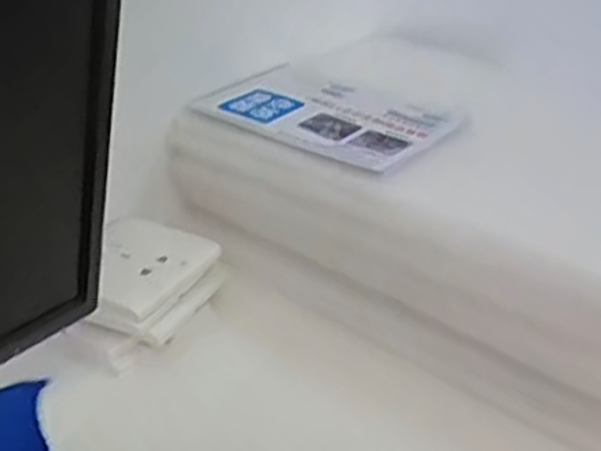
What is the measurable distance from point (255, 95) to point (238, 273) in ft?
0.444

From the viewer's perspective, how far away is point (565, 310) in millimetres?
440

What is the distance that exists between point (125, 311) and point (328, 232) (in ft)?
0.451

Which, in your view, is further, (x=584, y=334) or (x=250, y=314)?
(x=250, y=314)

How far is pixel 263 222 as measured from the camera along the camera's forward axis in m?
0.561

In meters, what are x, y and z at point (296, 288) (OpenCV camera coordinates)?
(-0.003, 0.042, 0.539)

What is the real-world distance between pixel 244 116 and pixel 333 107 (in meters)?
0.066

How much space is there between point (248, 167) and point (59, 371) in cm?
18.1

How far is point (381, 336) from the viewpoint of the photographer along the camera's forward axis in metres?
0.515

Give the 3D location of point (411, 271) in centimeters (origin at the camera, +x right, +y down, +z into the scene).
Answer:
(6.8, 2.8, 49.8)

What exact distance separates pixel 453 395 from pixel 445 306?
5.4 centimetres

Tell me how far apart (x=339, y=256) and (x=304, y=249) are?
29 millimetres

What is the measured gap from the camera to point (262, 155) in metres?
0.550

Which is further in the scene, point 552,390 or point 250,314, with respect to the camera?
point 250,314

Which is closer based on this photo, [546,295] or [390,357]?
[546,295]

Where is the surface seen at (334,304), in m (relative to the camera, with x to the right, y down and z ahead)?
(0.022, 0.051, 0.528)

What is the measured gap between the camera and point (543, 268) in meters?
0.444

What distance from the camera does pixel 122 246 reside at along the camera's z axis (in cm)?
53.6

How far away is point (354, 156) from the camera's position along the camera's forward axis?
0.517 metres

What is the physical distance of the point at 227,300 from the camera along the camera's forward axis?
1.823 ft

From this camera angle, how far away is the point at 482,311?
0.475 m
